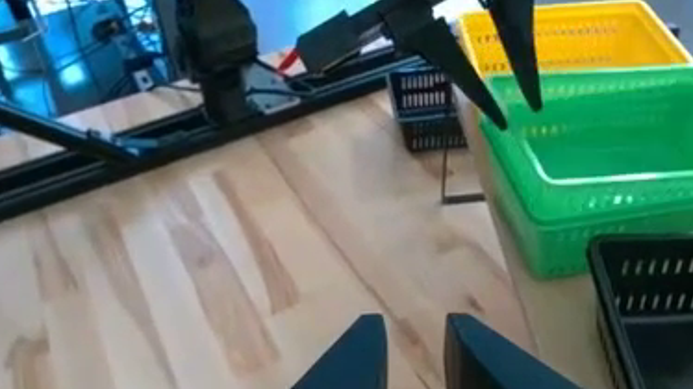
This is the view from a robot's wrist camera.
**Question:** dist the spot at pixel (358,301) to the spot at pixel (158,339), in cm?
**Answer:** 18.2 cm.

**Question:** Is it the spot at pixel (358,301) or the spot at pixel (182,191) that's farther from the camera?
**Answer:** The spot at pixel (182,191).

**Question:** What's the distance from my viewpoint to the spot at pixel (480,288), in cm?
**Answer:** 54.8 cm.

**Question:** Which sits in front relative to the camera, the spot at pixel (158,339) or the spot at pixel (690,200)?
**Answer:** The spot at pixel (690,200).

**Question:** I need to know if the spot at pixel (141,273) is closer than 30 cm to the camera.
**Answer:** No.

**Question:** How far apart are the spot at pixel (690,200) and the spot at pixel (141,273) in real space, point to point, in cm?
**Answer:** 48.8 cm.

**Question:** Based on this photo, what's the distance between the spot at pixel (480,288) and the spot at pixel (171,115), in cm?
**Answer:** 46.1 cm.

